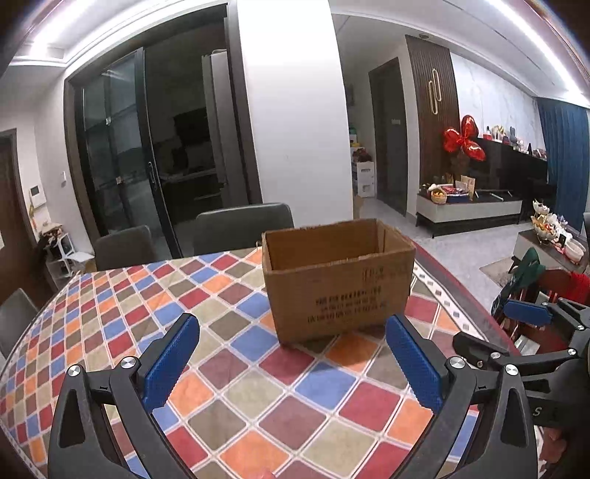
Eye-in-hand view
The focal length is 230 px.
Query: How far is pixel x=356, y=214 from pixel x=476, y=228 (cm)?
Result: about 166.1 centimeters
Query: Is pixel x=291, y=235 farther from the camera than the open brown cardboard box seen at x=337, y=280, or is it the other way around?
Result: pixel x=291, y=235
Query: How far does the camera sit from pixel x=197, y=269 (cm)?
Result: about 63.5 centimeters
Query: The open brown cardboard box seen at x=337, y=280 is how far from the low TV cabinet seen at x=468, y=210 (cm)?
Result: about 252.0 centimeters
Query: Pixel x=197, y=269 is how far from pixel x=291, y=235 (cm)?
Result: about 36.2 centimeters
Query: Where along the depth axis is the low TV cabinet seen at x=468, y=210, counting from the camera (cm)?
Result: about 191.3 centimeters
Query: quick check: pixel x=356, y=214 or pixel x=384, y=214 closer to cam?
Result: pixel x=356, y=214
